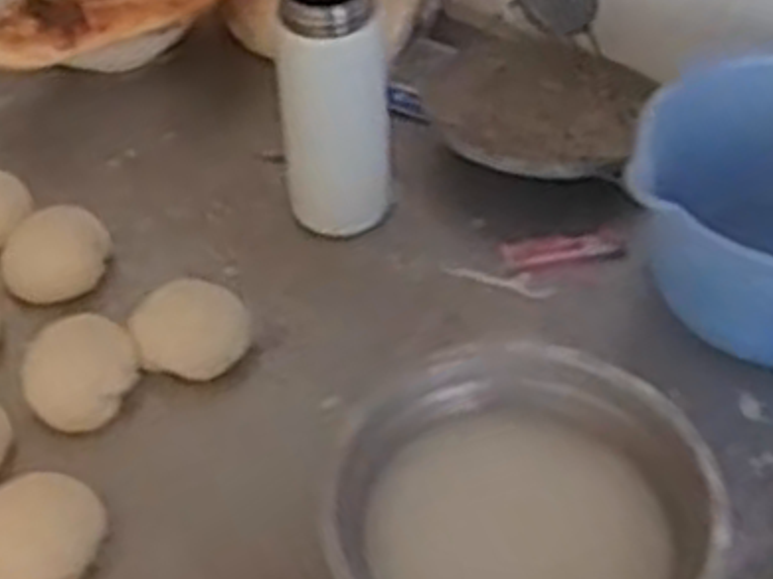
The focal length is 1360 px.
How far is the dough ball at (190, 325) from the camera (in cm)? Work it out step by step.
Endpoints: (128, 331), (254, 331)
Actual size ~ 7.8 cm
Apparent size = 254 - 128 = 126 px
Depth = focal length * actual size / apparent size = 1360 * 7.8 / 126 = 84.2 cm
